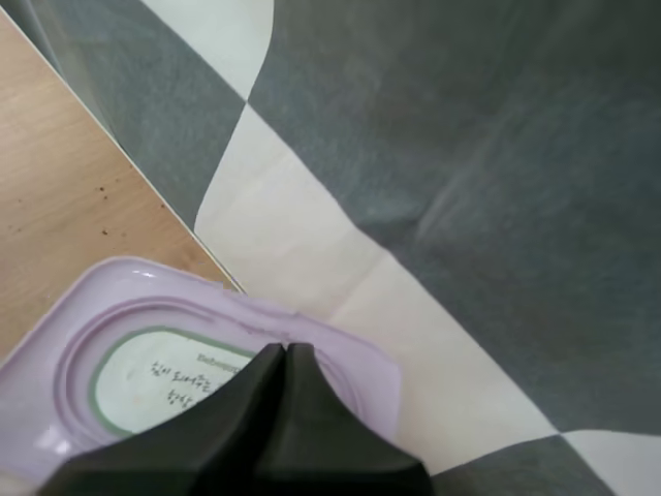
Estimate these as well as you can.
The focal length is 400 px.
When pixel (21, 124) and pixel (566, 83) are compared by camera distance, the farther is pixel (21, 124).
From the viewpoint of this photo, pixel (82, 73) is 20.9 cm away.
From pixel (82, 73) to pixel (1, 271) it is 10.9 cm.
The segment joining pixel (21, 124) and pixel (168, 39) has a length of 10.8 cm.
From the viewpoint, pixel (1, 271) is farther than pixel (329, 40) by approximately 6.8 cm.
